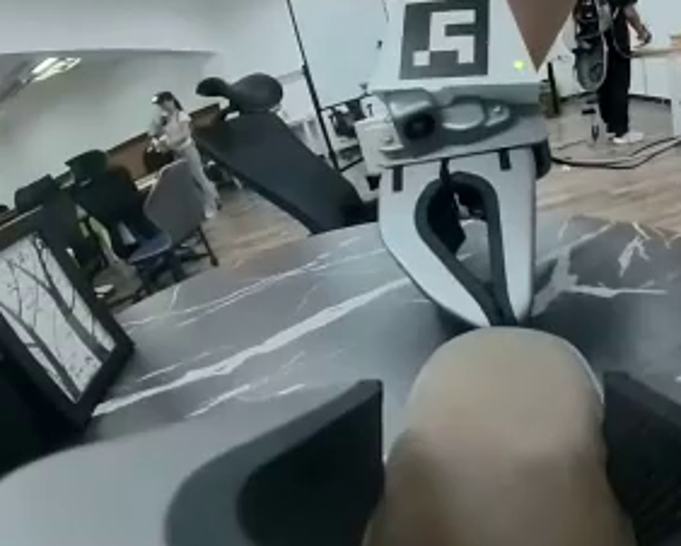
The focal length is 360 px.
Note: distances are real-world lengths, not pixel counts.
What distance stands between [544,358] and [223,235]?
3730mm

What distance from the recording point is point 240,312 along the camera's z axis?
0.361 m

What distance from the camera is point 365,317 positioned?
0.277 meters

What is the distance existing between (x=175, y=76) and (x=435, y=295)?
5.501 m

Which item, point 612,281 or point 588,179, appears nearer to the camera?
point 612,281

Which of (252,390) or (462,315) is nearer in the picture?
(462,315)

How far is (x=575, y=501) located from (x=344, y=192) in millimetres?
1246

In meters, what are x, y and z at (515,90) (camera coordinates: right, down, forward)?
(0.087, -0.096, 0.160)

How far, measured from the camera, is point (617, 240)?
222 millimetres

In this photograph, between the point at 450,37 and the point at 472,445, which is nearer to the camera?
the point at 472,445

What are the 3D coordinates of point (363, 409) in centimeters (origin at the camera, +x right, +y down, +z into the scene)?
(0.4, 3.1, 8.6)

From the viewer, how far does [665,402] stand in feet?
0.172

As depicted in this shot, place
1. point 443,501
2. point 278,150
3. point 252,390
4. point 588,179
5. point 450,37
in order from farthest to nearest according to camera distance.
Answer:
point 588,179 > point 278,150 > point 252,390 > point 450,37 > point 443,501

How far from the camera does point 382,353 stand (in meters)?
0.234

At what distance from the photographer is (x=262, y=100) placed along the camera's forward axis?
3.783 feet

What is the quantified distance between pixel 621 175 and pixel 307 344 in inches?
93.58

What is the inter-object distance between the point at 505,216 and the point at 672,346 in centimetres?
11.2

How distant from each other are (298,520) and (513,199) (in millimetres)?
166

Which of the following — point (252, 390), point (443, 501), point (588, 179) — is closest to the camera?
point (443, 501)

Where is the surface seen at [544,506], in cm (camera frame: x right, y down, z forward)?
(4.0, 5.5, 6.9)

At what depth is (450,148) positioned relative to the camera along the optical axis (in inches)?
7.48

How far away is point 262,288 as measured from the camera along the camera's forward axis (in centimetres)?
39.2

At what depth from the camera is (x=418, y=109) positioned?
0.569ft
